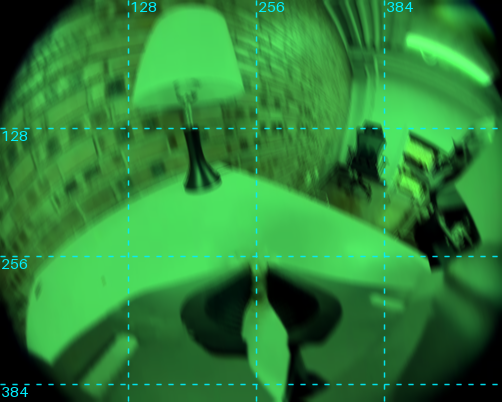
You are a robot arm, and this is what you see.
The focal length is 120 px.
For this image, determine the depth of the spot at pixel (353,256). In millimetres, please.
115
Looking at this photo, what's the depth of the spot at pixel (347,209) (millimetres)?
1370
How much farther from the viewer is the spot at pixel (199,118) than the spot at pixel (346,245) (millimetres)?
180
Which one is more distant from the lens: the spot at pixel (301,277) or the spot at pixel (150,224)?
spot at pixel (150,224)
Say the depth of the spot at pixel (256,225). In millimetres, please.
174
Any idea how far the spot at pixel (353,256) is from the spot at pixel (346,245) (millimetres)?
19
